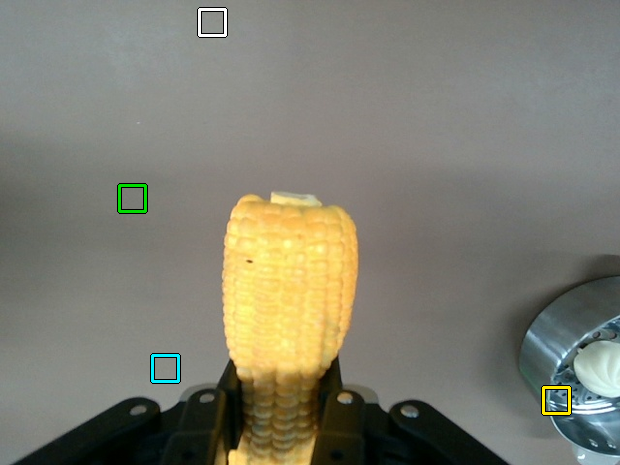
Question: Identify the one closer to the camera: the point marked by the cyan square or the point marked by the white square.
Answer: The point marked by the white square.

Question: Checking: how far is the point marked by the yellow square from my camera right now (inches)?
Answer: 22.5 inches.

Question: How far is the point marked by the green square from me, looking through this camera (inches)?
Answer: 19.1 inches.

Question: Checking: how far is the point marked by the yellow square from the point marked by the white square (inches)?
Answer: 28.0 inches.

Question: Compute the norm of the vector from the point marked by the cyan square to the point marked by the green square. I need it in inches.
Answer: 10.6 inches.

